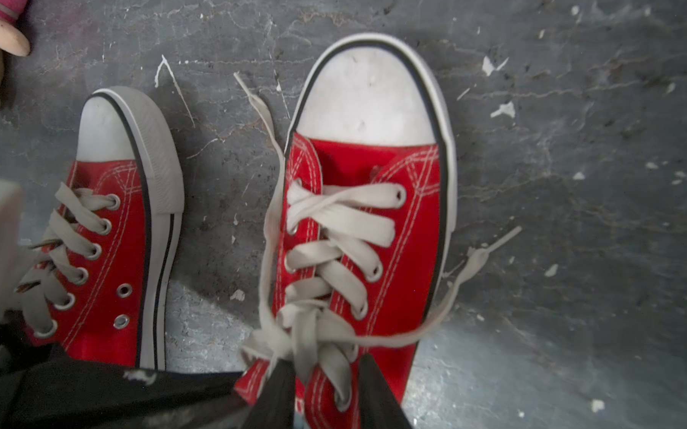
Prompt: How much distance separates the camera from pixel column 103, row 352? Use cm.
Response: 15.2

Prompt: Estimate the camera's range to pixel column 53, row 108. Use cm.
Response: 24.4

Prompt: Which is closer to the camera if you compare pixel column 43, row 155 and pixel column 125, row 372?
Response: pixel column 125, row 372

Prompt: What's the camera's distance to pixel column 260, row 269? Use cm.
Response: 17.8

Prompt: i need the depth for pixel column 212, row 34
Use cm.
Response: 19.4

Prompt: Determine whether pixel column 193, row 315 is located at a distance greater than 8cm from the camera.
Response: yes

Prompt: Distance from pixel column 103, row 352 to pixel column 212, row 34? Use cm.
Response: 22.1

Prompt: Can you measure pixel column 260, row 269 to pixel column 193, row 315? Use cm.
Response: 7.1

